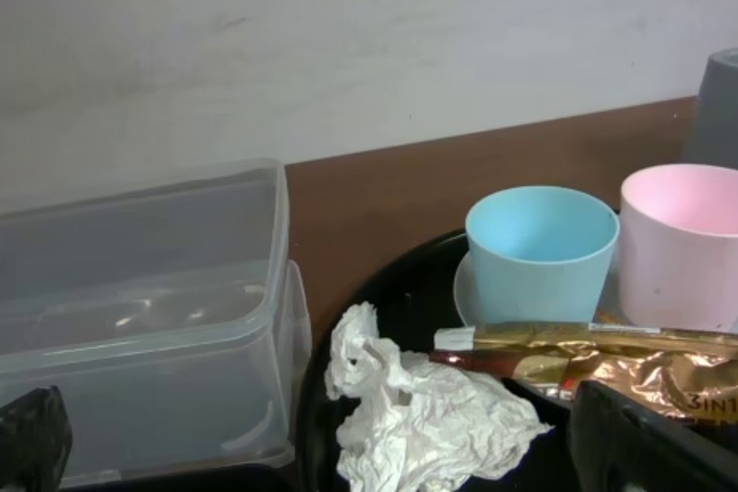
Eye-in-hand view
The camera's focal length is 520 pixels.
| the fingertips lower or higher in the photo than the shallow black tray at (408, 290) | lower |
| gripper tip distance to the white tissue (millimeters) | 185 |
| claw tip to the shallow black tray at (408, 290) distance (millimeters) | 291 |
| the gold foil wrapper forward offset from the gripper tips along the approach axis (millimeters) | 112 |
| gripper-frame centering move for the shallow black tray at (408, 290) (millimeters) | right by 62, down by 135 |
